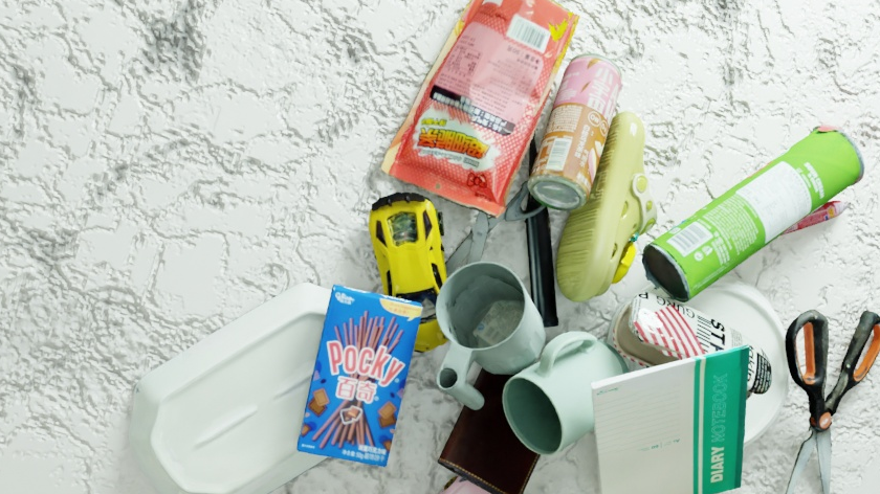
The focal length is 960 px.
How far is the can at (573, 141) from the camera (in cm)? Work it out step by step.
Edges: (600, 57), (550, 208)
True size parallel to the image plane: about 15.0 cm
Size in the image = sqrt((600 - 550)^2 + (208 - 57)^2) = 159 px
Distance = focal length * true size / size in the image = 960 * 15.0 / 159 = 90.6 cm
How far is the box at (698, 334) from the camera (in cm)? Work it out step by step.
Edges: (610, 330), (771, 365)
True size parallel to the image plane: about 16.1 cm
Size in the image = sqrt((771 - 610)^2 + (365 - 330)^2) = 165 px
Distance = focal length * true size / size in the image = 960 * 16.1 / 165 = 93.7 cm
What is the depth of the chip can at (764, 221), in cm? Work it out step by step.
Edges: (653, 283), (852, 143)
True size parallel to the image plane: about 24.0 cm
Size in the image = sqrt((852 - 653)^2 + (283 - 143)^2) = 243 px
Distance = focal length * true size / size in the image = 960 * 24.0 / 243 = 94.8 cm
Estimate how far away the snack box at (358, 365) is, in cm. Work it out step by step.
Edges: (379, 293), (342, 459)
True size parallel to the image plane: about 15.7 cm
Size in the image = sqrt((379 - 342)^2 + (459 - 293)^2) = 170 px
Distance = focal length * true size / size in the image = 960 * 15.7 / 170 = 88.7 cm
